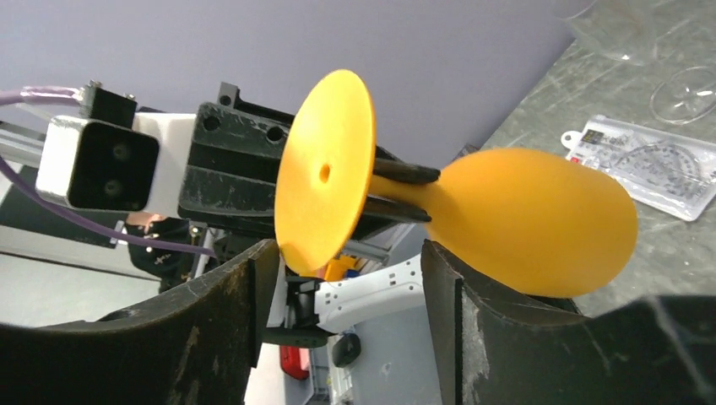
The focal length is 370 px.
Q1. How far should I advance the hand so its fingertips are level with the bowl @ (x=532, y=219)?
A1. Roughly 1.6 centimetres ahead of the tips.

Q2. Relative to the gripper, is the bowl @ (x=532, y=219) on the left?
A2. no

